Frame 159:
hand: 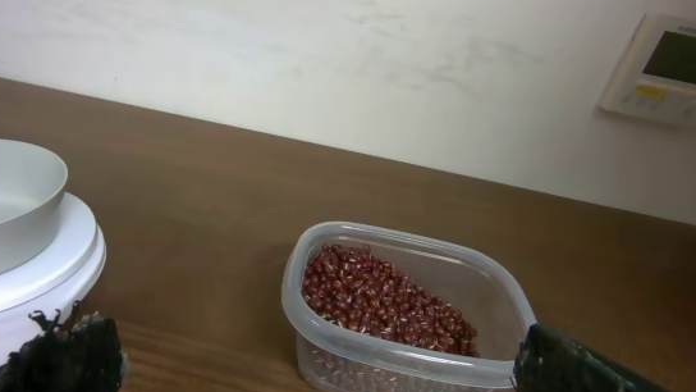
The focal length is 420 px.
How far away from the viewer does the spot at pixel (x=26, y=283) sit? 250 millimetres
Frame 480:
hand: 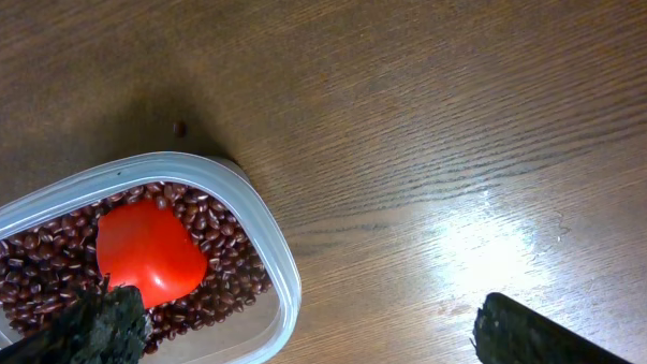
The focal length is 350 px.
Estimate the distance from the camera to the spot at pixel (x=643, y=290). 261 millimetres
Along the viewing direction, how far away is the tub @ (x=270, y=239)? 152 millimetres
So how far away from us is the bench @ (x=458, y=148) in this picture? 216 millimetres
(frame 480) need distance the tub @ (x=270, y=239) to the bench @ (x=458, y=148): 132 millimetres
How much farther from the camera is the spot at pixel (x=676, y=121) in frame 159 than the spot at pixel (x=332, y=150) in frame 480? 363 millimetres
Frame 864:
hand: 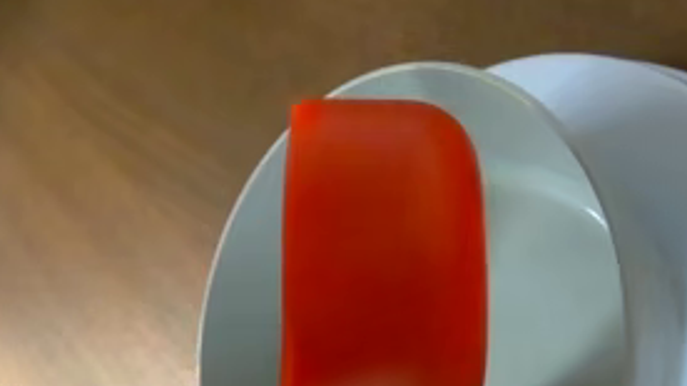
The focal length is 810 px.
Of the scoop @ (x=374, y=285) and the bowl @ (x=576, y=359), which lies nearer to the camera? the scoop
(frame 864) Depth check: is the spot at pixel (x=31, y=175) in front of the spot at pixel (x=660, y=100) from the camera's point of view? nope
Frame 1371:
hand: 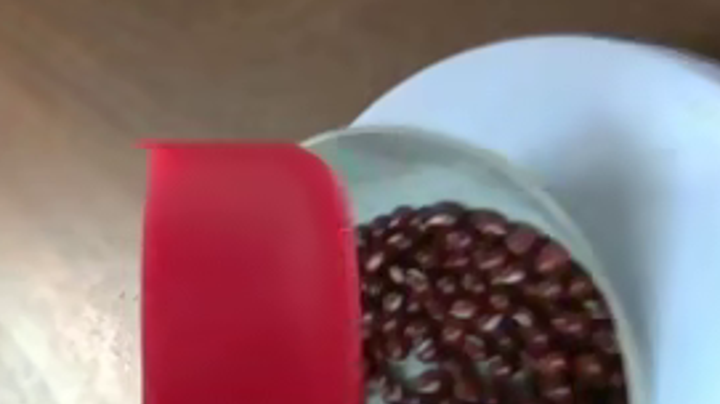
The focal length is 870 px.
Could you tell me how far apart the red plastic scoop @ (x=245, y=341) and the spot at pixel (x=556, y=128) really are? 134 millimetres
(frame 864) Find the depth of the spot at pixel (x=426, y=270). 118 millimetres
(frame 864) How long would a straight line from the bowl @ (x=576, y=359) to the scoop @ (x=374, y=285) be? 88 millimetres
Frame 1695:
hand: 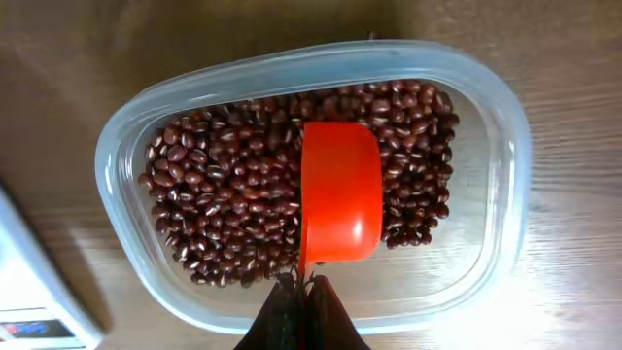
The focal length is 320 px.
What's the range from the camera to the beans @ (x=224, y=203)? 144 millimetres
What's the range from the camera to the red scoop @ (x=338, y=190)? 117 millimetres
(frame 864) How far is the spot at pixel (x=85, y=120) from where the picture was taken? 496 millimetres
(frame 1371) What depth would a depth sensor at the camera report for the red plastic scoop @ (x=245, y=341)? 104 millimetres
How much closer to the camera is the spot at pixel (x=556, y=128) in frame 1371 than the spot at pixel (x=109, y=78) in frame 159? 368 millimetres
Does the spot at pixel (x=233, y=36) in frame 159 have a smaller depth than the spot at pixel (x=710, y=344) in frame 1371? nope
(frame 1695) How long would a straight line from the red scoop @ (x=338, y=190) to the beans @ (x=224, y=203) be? 57 millimetres
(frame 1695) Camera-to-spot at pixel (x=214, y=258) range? 156 millimetres
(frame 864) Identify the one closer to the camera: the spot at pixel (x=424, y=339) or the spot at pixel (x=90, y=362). the spot at pixel (x=424, y=339)
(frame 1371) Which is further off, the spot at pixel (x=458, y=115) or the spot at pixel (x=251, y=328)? the spot at pixel (x=458, y=115)
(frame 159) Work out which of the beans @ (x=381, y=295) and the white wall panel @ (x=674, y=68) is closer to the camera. the beans
